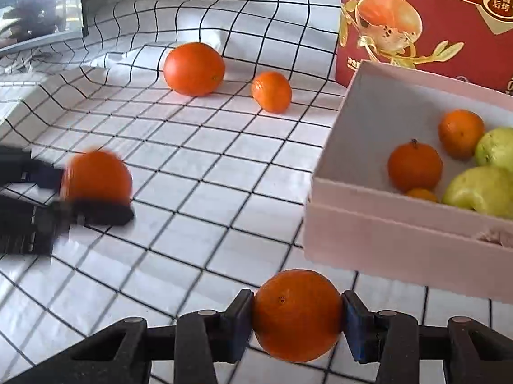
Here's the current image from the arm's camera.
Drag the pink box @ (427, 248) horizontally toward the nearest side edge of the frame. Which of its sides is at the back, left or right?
left

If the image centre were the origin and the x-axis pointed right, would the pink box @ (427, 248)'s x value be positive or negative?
positive

